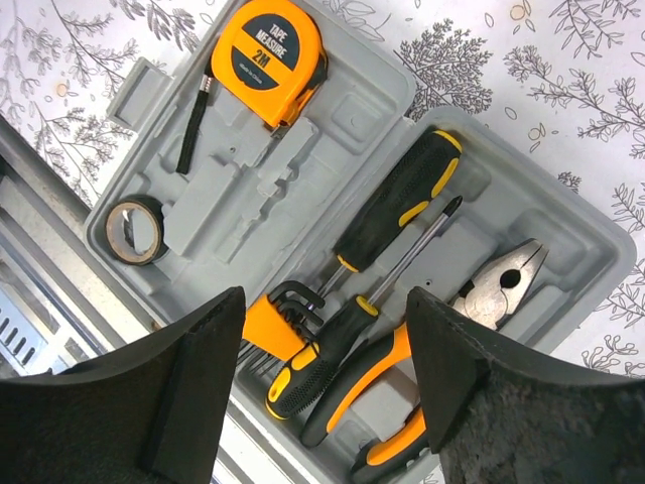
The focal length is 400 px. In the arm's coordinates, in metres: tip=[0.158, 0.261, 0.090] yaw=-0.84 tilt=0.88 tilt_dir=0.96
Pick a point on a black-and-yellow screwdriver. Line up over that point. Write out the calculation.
Black-and-yellow screwdriver: at (305, 375)
Spot straight below the gripper: (359, 277)
Offset right in the image ≈ -0.027 m
Offset up in the image ≈ -0.052 m
Image right, in the arm's axes = (cos(yaw), sin(yaw)) = (cos(-0.84), sin(-0.84)) = (0.667, -0.745)
Image up, in the arm's axes = (-sin(yaw), cos(yaw)) = (0.745, 0.667)
Move = offset right · image right + offset up · image up = -0.027 · (0.667, -0.745) + (-0.052) · (0.745, 0.667) = (-0.057, -0.015) m
Target = tip + move = (0.158, 0.261) + (-0.057, -0.015) = (0.101, 0.246) m
Distance to move = √((-0.057)² + (-0.015)²) = 0.059 m
Lined up before the move (within 0.02 m)? 0.059 ≥ 0.02, so no
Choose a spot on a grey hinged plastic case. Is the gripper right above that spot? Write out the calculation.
Grey hinged plastic case: at (252, 224)
Spot straight below the gripper: (359, 277)
Offset right in the image ≈ -0.066 m
Offset up in the image ≈ 0.030 m
Image right, in the arm's axes = (cos(yaw), sin(yaw)) = (cos(-0.84), sin(-0.84)) = (0.667, -0.745)
Image up, in the arm's axes = (-sin(yaw), cos(yaw)) = (0.745, 0.667)
Move = offset right · image right + offset up · image up = -0.066 · (0.667, -0.745) + 0.030 · (0.745, 0.667) = (-0.022, 0.069) m
Target = tip + move = (0.158, 0.261) + (-0.022, 0.069) = (0.136, 0.330) m
Distance to move = √((-0.022)² + 0.069²) = 0.072 m
Lined up (within 0.02 m)? 0.072 ≥ 0.02, so no
